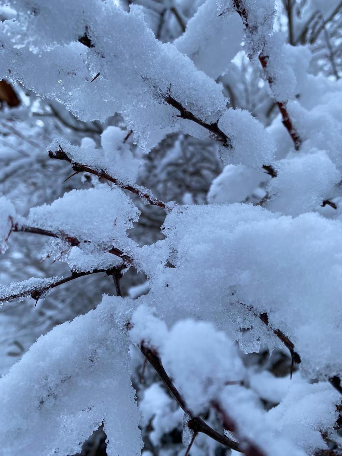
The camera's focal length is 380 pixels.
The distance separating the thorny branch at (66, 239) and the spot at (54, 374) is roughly 0.091 m.
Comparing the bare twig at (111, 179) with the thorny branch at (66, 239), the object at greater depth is the bare twig.
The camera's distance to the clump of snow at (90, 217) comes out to 0.244 m.
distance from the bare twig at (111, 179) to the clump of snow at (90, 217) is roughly 0.037 m
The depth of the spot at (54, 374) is 0.245 m.
